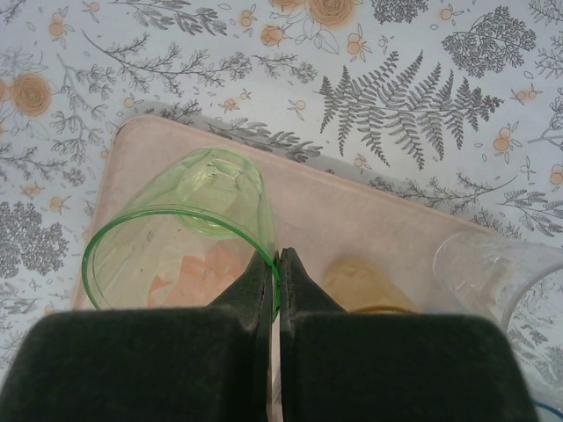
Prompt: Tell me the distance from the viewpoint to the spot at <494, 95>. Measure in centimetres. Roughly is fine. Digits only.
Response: 30

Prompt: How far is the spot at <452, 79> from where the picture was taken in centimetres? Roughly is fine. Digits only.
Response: 30

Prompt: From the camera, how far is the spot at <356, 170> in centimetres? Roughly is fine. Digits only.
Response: 32

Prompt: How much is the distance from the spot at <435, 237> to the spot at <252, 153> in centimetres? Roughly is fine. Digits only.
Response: 18

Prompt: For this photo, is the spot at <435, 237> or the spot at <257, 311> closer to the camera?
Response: spot at <257, 311>

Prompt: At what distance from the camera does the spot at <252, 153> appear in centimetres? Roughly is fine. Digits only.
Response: 32

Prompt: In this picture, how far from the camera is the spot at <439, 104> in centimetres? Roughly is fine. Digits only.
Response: 30

